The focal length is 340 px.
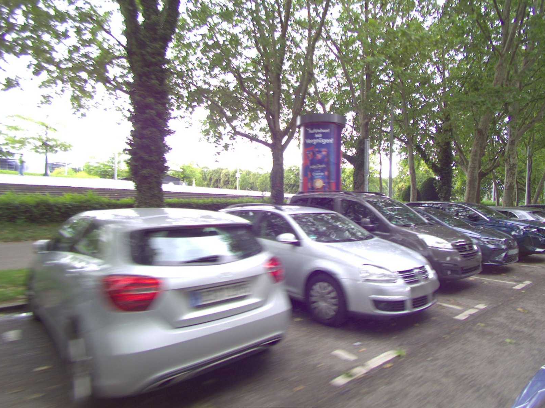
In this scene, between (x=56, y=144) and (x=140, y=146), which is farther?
(x=56, y=144)

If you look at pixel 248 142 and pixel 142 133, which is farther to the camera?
pixel 248 142

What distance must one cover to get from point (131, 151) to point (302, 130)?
6894mm

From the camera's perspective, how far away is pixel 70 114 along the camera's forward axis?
19.5 metres

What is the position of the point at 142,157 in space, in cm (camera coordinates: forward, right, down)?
(1338, -511, -175)

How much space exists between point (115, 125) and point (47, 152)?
23205 millimetres

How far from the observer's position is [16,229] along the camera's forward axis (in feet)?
36.7

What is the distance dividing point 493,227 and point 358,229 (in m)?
4.48

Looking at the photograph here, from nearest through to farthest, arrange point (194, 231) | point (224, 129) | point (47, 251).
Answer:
point (194, 231) → point (47, 251) → point (224, 129)

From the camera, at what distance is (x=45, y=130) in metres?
33.4

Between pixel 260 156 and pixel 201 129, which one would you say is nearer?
pixel 260 156

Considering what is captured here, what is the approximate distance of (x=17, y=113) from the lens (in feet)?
99.2

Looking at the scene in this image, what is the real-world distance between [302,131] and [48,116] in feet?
117

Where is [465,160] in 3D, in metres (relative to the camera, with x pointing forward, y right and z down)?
(37.72, 21.85, -4.75)

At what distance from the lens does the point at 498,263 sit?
7.11 metres

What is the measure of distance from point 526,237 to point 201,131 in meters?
20.2

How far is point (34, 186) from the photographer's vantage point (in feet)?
68.7

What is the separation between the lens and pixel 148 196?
13595 millimetres

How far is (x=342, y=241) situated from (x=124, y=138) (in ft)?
37.9

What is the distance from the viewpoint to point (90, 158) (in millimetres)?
78783

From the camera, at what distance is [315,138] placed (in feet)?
34.4

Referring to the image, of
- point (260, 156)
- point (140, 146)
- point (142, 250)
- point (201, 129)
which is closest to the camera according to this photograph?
point (142, 250)

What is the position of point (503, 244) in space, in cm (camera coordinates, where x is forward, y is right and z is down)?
(720, 500, 85)
